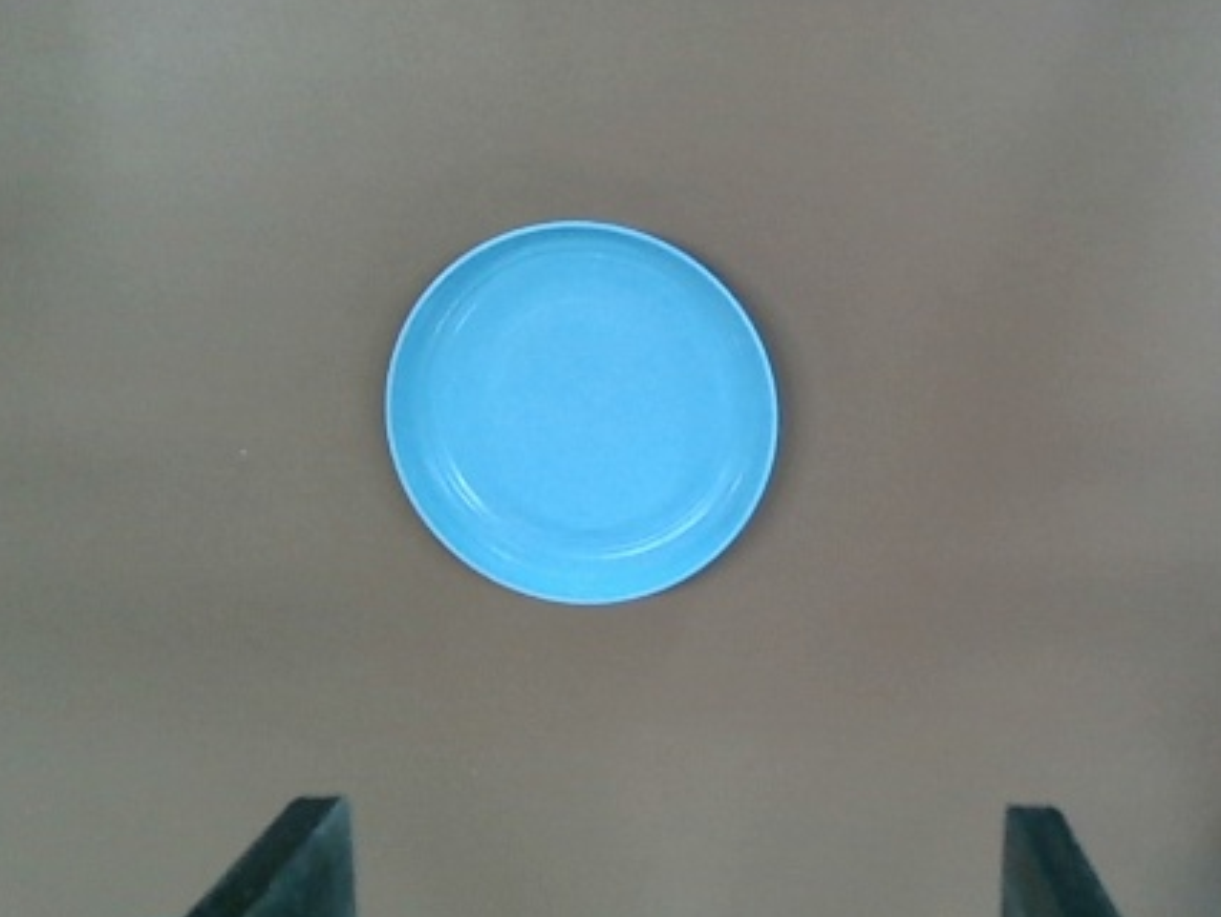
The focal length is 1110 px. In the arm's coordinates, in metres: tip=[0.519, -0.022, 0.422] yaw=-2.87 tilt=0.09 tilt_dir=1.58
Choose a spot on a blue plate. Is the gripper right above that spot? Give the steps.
Blue plate: pixel (577, 394)
Where the gripper would land: (751, 379)
Offset right in the picture ≈ -0.091 m
Offset up in the picture ≈ -0.008 m
Picture right, in the arm's axes = (cos(yaw), sin(yaw)) = (cos(-2.87), sin(-2.87)) = (-0.963, -0.268)
Picture up, in the arm's axes = (-sin(yaw), cos(yaw)) = (0.268, -0.963)
Move = offset right × picture right + offset up × picture up = -0.091 × (-0.963, -0.268) + (-0.008) × (0.268, -0.963) = (0.085, 0.032) m
Target = tip + move = (0.519, -0.022) + (0.085, 0.032) = (0.604, 0.010) m
Length of the move = √(0.085² + 0.032²) = 0.091 m
Lined up (within 0.02 m)? 0.091 ≥ 0.02, so no
